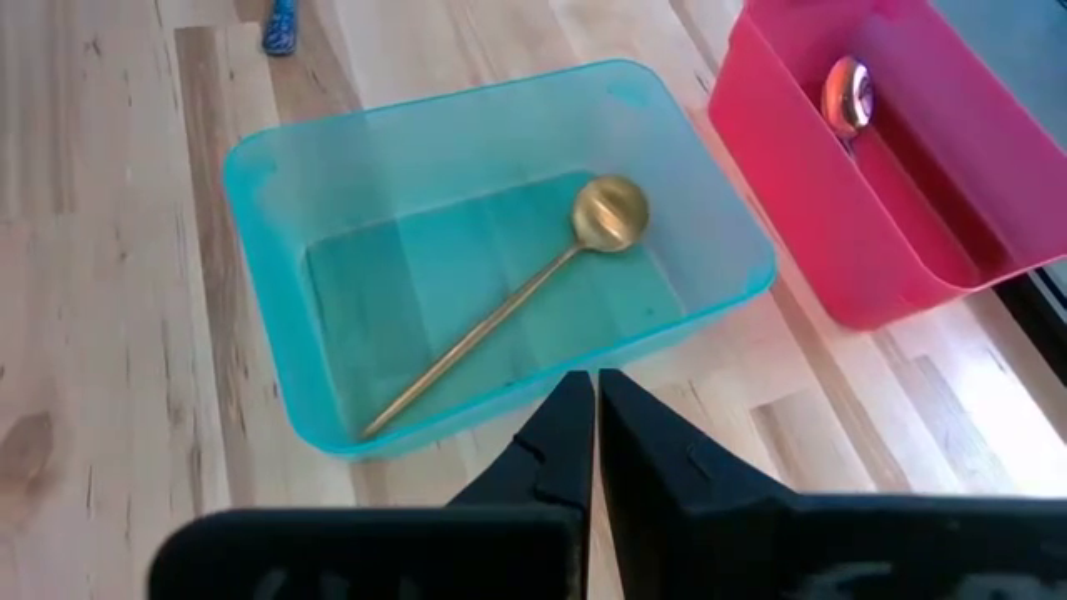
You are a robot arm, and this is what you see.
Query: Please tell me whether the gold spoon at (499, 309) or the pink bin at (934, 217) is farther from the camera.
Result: The farther one is the pink bin.
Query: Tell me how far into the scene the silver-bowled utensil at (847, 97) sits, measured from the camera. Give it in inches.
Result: About 13.5 inches from the camera.
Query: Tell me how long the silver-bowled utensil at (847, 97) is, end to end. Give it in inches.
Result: close to 2.1 inches
